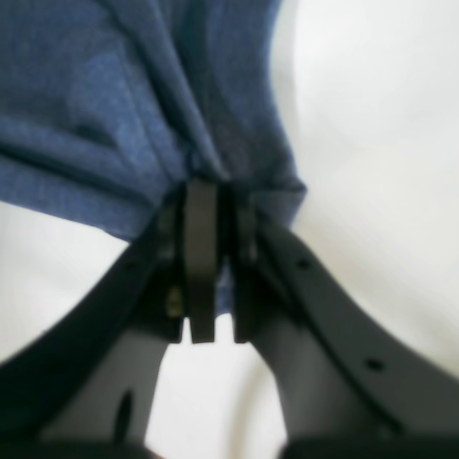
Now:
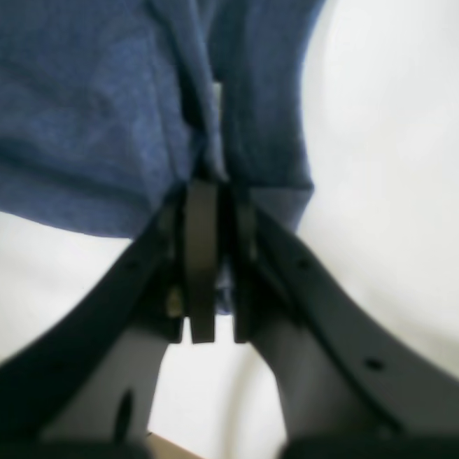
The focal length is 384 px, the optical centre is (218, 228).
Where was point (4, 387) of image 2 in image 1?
on the gripper
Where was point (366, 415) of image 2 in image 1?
on the gripper
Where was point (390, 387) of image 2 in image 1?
on the gripper
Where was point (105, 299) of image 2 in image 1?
on the gripper
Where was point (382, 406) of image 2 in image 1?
on the gripper
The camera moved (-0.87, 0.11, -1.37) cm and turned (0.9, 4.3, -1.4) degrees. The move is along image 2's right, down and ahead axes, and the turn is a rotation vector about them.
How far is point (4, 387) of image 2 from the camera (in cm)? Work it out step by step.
Match in image 1: it moves with the camera, so can't triangulate
Depth ≈ 5.3 cm
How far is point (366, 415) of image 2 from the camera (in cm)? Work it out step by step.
Match in image 1: it moves with the camera, so can't triangulate
Depth ≈ 5.2 cm
